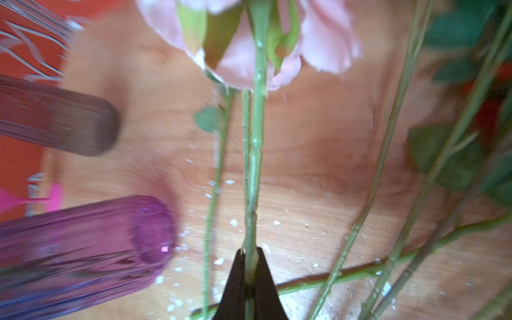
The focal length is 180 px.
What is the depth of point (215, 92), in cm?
24.1
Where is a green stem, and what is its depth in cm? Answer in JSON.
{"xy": [205, 294], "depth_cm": 20.5}
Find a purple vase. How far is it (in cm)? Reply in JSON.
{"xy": [82, 256], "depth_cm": 16.1}
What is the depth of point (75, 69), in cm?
46.9
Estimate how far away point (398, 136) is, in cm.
14.6
